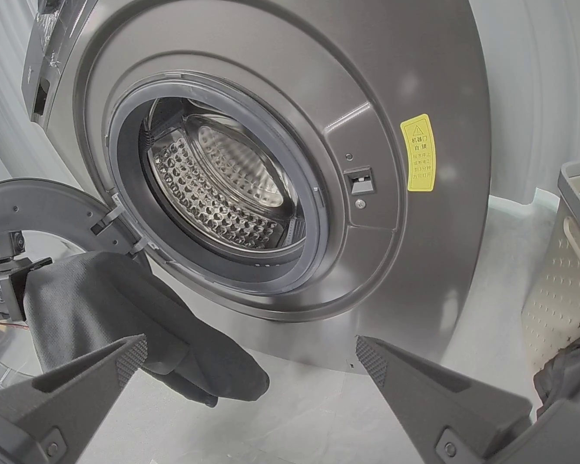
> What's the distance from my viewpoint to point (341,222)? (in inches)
8.4 inches.
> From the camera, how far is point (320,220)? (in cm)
21.3 centimeters.
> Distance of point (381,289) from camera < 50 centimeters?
Yes.
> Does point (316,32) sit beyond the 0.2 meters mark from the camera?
No.
